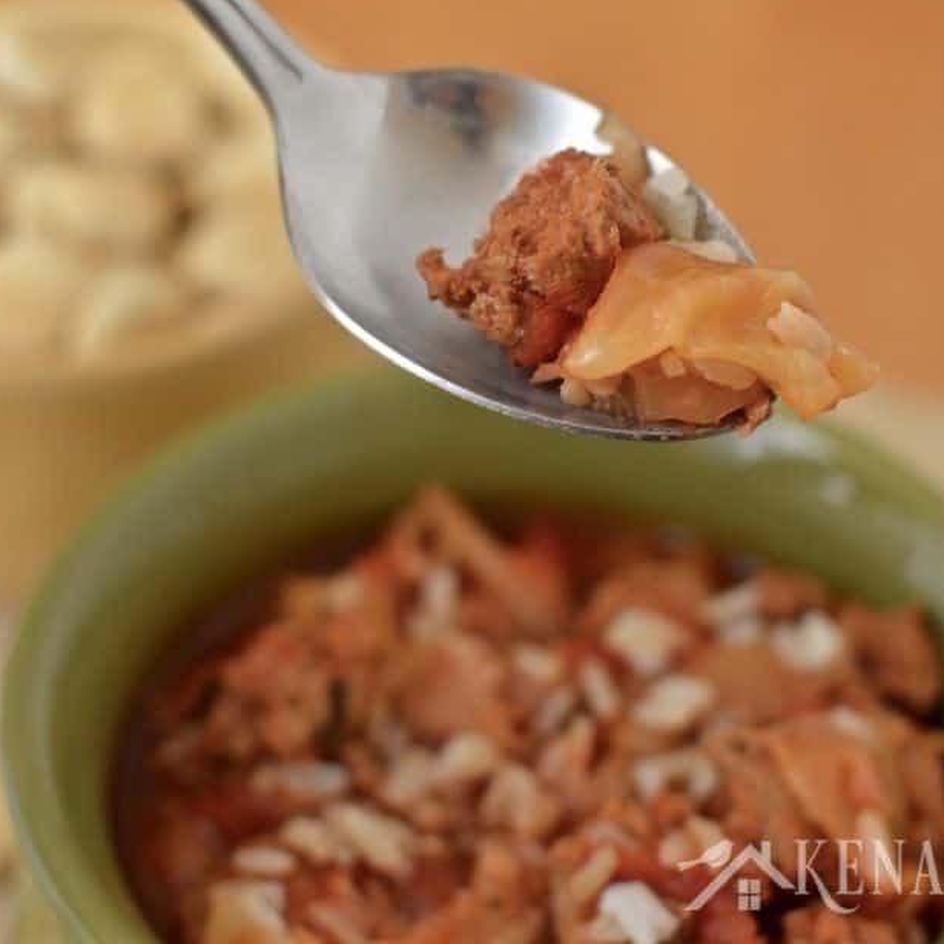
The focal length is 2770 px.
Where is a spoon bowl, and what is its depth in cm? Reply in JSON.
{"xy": [441, 198], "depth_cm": 30.9}
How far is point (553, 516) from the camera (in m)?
0.357
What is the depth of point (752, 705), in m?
0.328
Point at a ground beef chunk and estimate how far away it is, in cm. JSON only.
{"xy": [544, 254], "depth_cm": 28.5}
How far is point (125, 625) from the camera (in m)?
0.325
